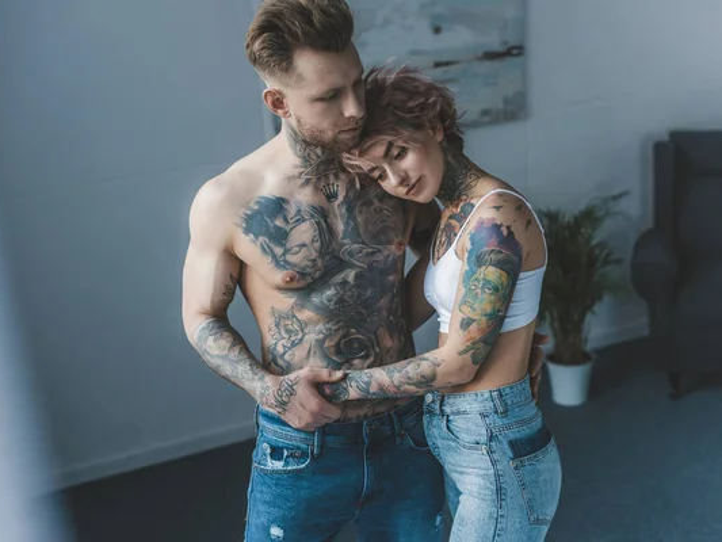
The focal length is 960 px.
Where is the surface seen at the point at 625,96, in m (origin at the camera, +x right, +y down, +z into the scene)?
(1.18, -0.78, 4.29)

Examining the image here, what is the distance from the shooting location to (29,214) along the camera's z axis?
3.26m

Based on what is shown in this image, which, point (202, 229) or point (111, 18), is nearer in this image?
point (202, 229)

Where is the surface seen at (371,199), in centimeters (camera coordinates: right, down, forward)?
(2, -13, 181)

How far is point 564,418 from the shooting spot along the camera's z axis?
3813 millimetres

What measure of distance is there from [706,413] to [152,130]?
2.37 metres

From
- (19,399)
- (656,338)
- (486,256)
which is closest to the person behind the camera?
(486,256)

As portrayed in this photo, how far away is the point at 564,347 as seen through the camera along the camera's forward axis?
393 centimetres

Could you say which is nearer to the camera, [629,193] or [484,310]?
[484,310]

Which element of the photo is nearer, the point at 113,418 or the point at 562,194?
the point at 113,418

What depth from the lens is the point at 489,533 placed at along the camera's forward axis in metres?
1.68

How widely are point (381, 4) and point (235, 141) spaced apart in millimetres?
764

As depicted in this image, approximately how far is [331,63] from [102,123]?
1870mm

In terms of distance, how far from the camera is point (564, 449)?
3.56 meters

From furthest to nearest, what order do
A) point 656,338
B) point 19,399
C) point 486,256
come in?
point 656,338 > point 19,399 > point 486,256

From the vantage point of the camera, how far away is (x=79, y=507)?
3428mm

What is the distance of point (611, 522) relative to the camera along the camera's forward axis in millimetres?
3089

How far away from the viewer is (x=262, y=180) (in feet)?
5.83

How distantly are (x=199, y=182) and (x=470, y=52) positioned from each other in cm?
123

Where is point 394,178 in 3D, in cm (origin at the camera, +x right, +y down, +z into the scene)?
(6, -16, 167)

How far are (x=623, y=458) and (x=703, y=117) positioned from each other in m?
1.86

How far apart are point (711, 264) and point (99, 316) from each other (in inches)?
96.2

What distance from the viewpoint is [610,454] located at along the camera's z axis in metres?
3.51
